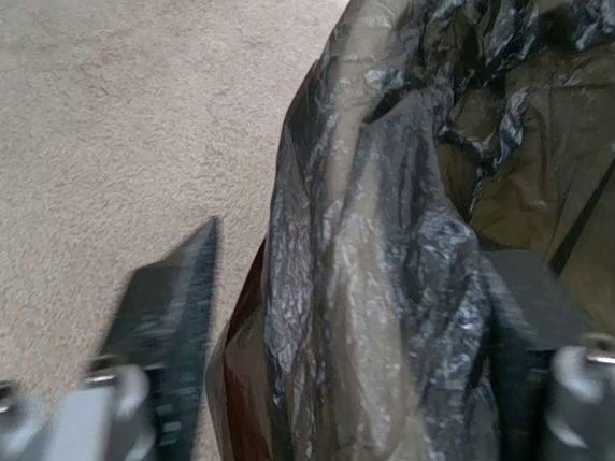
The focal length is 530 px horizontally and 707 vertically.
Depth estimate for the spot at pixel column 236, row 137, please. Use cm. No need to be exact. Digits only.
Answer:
48
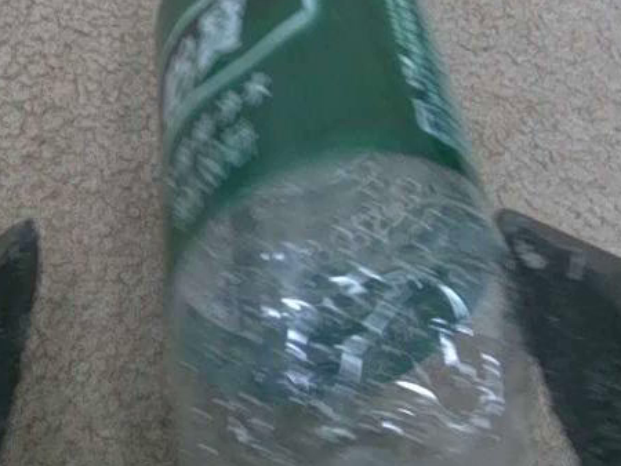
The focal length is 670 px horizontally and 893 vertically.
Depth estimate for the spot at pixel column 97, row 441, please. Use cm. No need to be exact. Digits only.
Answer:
13
